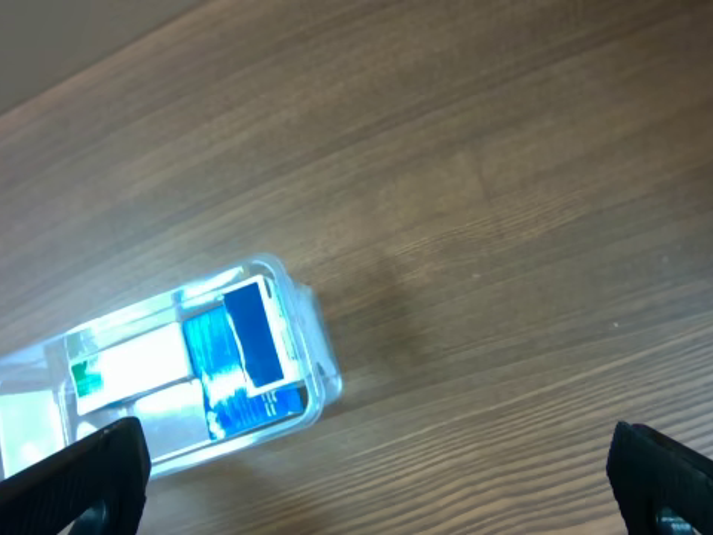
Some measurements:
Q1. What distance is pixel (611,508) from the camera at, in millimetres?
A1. I'd estimate 361 millimetres.

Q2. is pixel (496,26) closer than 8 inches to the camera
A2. No.

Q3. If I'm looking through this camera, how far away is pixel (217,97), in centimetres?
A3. Somewhere near 52.2 centimetres.

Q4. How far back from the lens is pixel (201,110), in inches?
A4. Approximately 20.7 inches.

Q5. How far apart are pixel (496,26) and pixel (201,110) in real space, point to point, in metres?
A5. Roughly 0.315 metres in a straight line.

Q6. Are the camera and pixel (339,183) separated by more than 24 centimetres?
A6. Yes.

